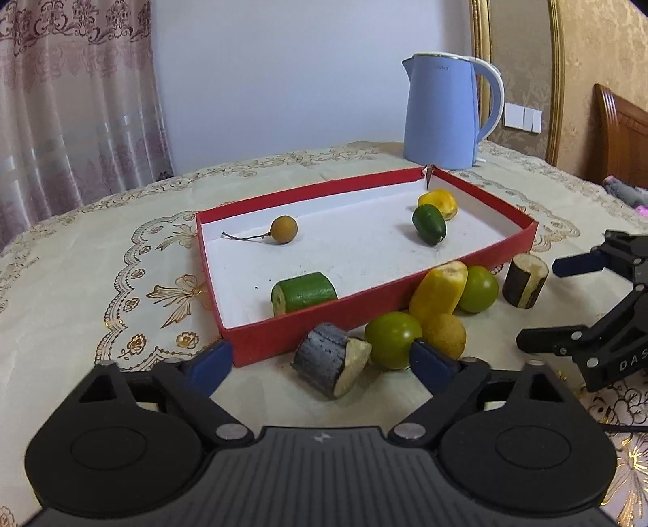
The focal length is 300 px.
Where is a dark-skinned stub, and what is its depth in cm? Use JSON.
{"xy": [330, 365], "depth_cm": 14.6}
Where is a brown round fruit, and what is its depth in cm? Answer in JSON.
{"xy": [284, 228], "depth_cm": 28.6}
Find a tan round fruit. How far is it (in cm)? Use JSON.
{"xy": [444, 335], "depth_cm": 16.5}
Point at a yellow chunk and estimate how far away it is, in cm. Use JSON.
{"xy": [439, 290], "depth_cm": 17.8}
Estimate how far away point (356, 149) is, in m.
0.637
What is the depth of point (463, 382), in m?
0.079
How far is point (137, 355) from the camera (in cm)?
18.4
